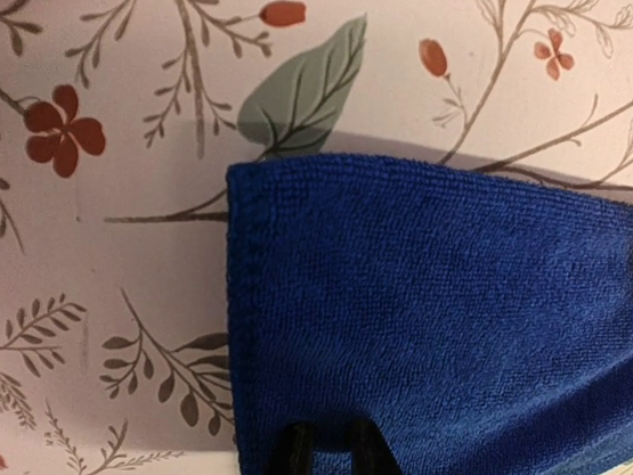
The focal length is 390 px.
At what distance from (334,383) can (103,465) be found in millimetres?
77

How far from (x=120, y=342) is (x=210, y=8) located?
0.241 feet

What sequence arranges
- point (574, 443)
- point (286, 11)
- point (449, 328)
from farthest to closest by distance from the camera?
point (574, 443) → point (449, 328) → point (286, 11)

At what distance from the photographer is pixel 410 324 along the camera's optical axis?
0.086m

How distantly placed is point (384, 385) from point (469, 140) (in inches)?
2.40

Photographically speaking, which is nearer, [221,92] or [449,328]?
[221,92]

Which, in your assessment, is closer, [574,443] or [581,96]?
[581,96]

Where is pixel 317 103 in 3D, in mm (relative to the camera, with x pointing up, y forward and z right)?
(25, 70, 0)

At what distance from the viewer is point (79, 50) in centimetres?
6.0

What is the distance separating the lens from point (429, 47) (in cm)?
6.9

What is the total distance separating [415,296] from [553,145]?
5.0 cm

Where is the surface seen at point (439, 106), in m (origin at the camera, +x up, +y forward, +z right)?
(0.027, 0.073, 0.025)

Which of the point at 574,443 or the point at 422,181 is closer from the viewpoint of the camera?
the point at 422,181

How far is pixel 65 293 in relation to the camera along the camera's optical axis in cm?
7.5

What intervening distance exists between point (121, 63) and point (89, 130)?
0.014 meters

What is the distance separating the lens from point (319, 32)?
2.61 inches

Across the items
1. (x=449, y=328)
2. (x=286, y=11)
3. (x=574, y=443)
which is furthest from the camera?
(x=574, y=443)

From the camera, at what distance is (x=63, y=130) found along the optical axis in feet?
0.211

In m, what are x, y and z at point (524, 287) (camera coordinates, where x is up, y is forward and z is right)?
(-0.013, 0.089, 0.053)

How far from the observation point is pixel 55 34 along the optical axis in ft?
0.191

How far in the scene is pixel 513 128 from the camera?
7.7 cm

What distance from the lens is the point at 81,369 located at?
3.18 inches

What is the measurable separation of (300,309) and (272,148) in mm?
34
